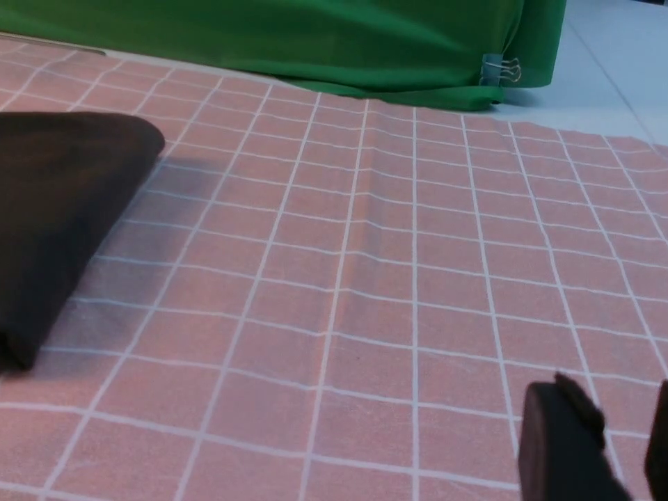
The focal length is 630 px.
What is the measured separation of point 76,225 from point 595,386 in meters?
0.288

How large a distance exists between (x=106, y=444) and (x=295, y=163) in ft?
0.902

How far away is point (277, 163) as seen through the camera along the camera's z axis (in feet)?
1.612

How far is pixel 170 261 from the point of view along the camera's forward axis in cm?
37.7

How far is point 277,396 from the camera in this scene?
0.299m

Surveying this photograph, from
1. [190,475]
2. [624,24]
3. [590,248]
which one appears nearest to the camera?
[190,475]

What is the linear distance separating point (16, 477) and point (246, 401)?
0.309 feet

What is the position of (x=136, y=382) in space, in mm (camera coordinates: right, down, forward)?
(-91, 61, 300)

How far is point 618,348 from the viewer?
340 millimetres

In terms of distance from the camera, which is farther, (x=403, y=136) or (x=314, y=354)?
(x=403, y=136)

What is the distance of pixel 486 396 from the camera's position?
11.97 inches

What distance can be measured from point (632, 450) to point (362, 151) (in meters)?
0.315

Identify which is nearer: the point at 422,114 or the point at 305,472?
the point at 305,472

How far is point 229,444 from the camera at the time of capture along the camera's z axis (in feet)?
0.901

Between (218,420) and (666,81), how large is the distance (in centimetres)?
72.4

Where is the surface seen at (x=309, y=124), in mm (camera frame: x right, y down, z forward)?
(-22, -112, 563)

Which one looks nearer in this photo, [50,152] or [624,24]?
[50,152]

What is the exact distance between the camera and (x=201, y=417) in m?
0.285

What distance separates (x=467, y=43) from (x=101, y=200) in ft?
1.255

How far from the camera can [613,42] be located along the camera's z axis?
89.9 centimetres

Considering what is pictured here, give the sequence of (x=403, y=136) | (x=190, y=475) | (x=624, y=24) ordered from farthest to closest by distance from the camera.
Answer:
(x=624, y=24) > (x=403, y=136) > (x=190, y=475)

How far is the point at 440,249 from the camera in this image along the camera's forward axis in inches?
16.27

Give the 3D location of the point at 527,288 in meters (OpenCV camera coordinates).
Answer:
(0.119, 0.023, 0.382)
